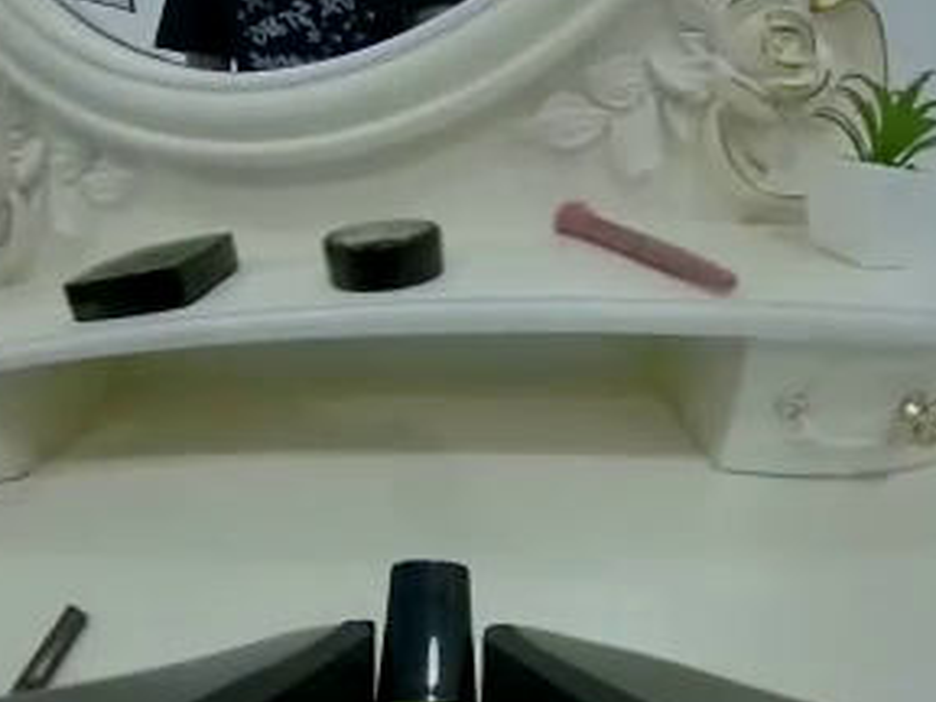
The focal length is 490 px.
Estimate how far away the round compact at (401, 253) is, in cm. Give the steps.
True span ≈ 4.4 cm
Opposite edges: (328, 262), (441, 249)
Span in the image = sqrt((441 - 328)^2 + (262 - 249)^2) = 114 px
Distance from the camera = focal length * true span / span in the image = 490 * 4.4 / 114 = 18.9 cm
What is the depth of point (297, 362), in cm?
30.3
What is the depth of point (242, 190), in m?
0.262
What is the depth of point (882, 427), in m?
0.175
